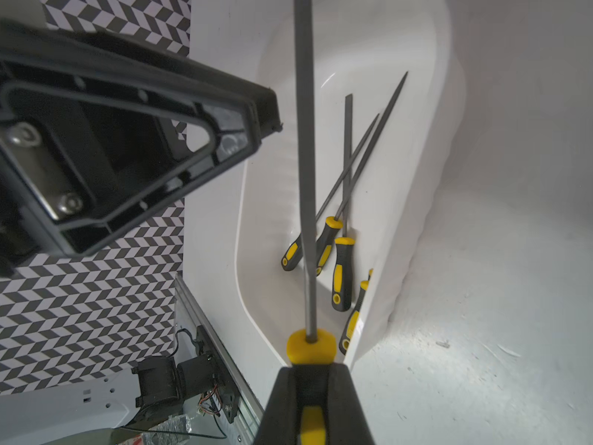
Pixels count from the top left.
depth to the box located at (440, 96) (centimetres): 11.1
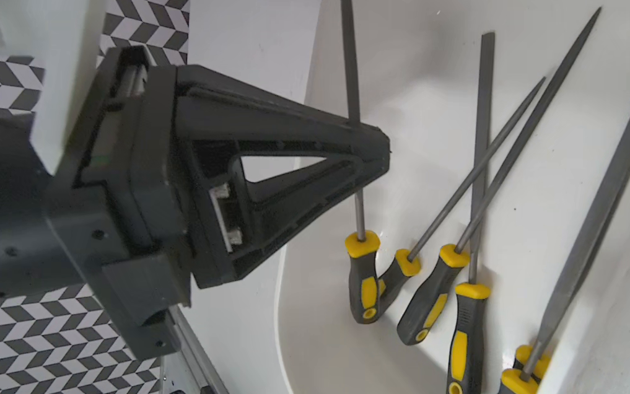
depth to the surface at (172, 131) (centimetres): 13.2
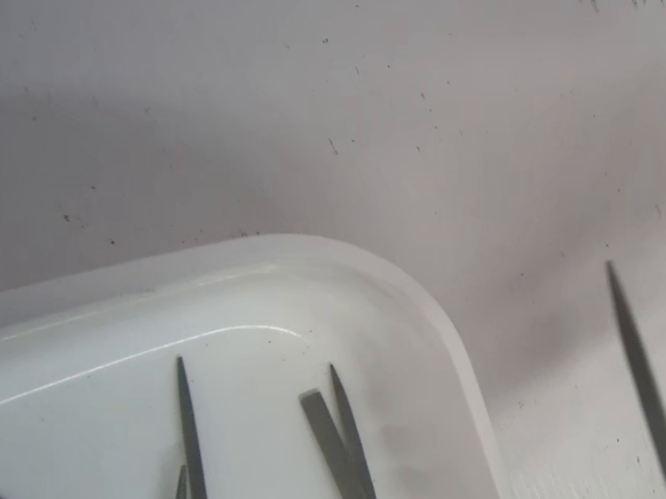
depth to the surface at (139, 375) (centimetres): 20.2
